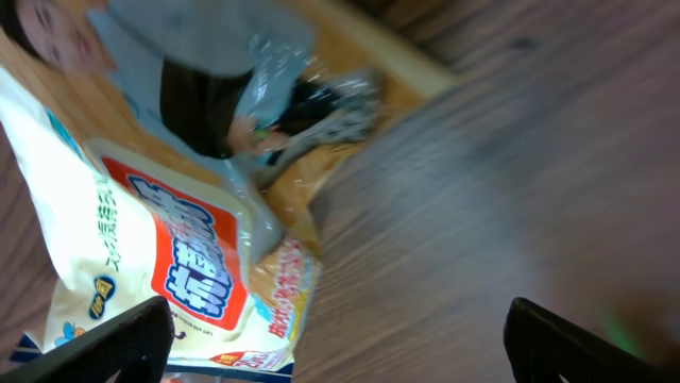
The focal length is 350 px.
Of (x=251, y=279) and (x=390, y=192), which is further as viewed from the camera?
(x=390, y=192)

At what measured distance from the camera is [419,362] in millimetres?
249

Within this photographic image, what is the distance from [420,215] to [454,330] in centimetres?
10.8

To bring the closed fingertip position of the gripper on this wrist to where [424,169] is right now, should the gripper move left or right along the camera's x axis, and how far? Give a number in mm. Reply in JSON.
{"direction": "right", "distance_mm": 37}

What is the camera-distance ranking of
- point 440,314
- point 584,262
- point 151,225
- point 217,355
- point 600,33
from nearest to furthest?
point 600,33 < point 151,225 < point 217,355 < point 584,262 < point 440,314

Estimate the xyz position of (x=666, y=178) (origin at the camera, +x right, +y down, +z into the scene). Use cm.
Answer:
(14.4, -0.5, 14.9)

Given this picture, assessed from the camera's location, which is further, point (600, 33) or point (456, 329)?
point (456, 329)

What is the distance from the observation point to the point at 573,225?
166 mm

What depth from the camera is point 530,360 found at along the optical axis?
83 millimetres

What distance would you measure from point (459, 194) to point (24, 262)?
21.8cm

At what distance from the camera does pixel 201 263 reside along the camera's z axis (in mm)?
136

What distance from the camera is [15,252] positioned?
17.1 centimetres

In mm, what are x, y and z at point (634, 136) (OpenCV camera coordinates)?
(119, -21, 136)

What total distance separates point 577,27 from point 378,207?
9.6 centimetres

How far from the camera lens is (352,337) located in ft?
0.74

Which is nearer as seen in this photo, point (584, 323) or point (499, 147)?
point (499, 147)

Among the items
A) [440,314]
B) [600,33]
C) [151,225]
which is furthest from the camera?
[440,314]

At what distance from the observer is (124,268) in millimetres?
145

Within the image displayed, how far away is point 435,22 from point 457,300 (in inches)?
6.13

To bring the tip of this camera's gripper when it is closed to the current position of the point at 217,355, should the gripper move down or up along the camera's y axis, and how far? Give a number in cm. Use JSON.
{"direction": "down", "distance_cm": 4.0}

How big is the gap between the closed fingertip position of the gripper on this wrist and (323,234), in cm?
7.4

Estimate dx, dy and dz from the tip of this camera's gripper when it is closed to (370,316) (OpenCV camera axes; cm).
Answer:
(2.1, 4.3, 11.6)

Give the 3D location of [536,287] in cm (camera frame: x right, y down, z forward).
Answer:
(11.4, 5.6, 19.6)

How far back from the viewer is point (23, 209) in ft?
0.50

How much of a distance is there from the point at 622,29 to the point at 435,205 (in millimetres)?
89

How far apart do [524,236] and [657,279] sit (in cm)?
9.5

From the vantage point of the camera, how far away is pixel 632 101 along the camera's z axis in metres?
0.13
